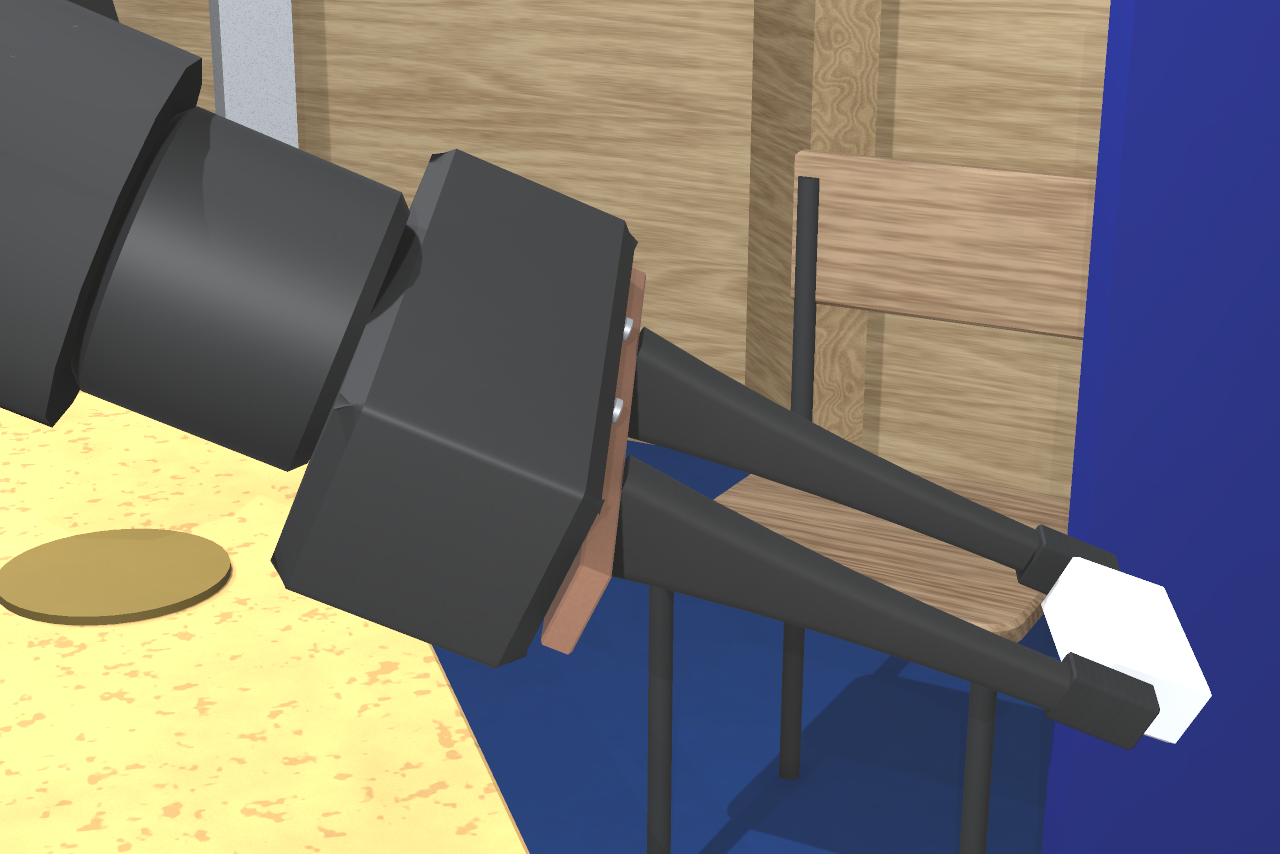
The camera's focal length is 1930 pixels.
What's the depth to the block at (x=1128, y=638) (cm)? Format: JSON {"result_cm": 39.7}
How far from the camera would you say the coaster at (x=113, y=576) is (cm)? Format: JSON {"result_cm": 83.6}
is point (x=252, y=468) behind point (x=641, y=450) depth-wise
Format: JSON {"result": false}
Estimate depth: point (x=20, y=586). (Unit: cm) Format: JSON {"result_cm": 82.5}
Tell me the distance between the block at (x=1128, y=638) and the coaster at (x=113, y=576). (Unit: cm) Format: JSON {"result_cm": 54.9}
